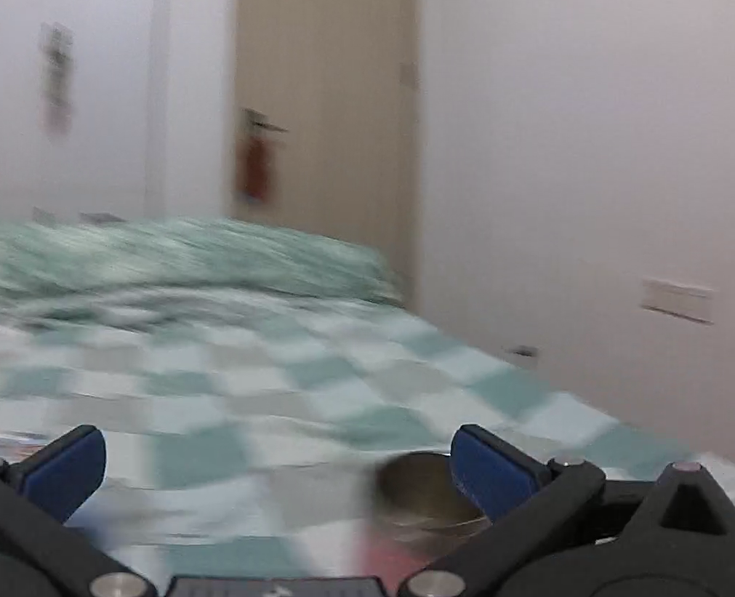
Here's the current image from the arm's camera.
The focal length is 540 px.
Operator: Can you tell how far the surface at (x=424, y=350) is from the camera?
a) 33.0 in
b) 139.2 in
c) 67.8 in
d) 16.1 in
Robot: a)
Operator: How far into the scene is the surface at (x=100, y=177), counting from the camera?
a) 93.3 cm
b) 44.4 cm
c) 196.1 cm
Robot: c)
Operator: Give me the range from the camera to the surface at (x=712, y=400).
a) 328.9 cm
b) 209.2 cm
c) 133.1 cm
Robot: c)
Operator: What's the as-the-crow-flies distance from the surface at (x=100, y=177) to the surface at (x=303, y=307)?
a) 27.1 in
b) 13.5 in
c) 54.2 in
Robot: c)
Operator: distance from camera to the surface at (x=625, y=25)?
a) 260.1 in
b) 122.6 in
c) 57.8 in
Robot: c)
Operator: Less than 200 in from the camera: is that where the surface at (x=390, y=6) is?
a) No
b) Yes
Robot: b)
